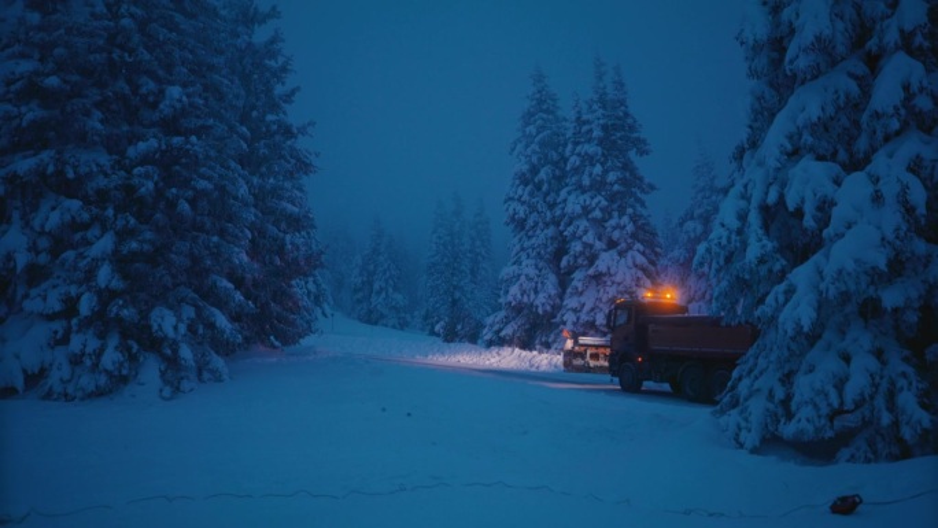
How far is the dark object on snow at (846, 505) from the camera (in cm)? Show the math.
Endpoints: (829, 506), (863, 502)
Physical size ≈ 39.7 cm
Size in the image = √((863 − 829)² + (506 − 502)²) = 34 px
Focal length ≈ 580 px
Distance = focal length × physical size ÷ size in the image = 580 × 39.7 ÷ 34 = 677.2 cm
